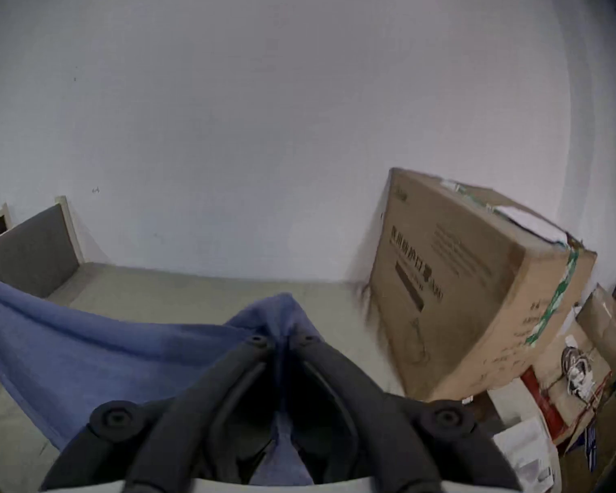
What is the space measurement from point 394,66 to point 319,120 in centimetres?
35.0

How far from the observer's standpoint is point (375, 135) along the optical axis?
73.7 cm

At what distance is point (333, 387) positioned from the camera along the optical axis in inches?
2.58

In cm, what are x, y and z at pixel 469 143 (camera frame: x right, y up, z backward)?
(69.2, 40.9, -75.4)

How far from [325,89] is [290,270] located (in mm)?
711

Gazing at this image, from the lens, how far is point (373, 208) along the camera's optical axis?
0.870 metres

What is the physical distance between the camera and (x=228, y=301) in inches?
32.33

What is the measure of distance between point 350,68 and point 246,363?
853mm

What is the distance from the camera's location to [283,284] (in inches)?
37.49

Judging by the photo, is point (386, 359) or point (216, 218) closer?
point (386, 359)

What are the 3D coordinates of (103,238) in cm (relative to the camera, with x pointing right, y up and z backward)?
(-99.6, 2.1, -82.1)

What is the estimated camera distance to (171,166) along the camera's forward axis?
28.33 inches

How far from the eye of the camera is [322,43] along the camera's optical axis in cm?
56.3

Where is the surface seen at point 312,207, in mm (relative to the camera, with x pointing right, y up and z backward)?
(18, 146, -848)

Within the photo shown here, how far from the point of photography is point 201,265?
36.30 inches

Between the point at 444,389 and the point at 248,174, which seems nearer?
the point at 444,389

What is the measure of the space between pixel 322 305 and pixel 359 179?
49.0 centimetres

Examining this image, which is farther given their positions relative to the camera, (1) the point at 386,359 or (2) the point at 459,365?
(1) the point at 386,359

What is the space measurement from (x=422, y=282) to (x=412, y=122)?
565mm

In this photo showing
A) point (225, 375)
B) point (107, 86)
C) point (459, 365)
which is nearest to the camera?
point (225, 375)

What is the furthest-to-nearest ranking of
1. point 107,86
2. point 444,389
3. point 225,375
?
point 107,86, point 444,389, point 225,375

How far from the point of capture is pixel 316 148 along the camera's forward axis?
747 mm

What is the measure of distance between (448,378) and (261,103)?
94.1 centimetres
